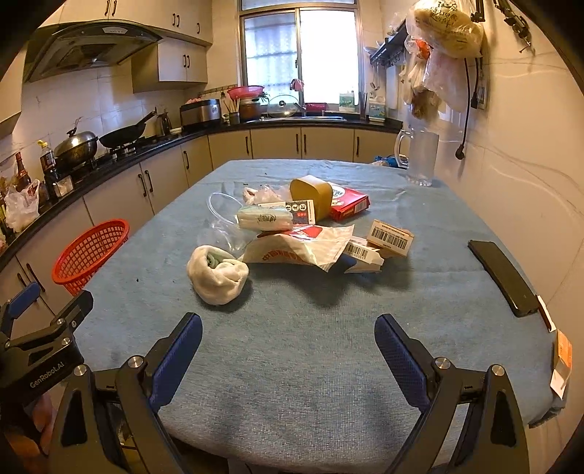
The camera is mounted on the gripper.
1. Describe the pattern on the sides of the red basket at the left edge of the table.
The red basket's sides have a pattern of many small openings.
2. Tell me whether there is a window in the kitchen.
Yes, there is a window above the counter at the back.
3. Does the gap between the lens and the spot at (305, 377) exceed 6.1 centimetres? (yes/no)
Yes
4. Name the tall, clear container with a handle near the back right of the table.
A clear pitcher
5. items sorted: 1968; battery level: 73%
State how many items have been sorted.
1968 items
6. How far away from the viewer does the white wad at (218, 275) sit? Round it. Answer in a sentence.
The camera is separated from the white wad at (218, 275) by 20 centimetres.
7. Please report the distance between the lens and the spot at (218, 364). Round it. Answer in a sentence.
Relative to the camera, the spot at (218, 364) sits at a depth of 16 centimetres.
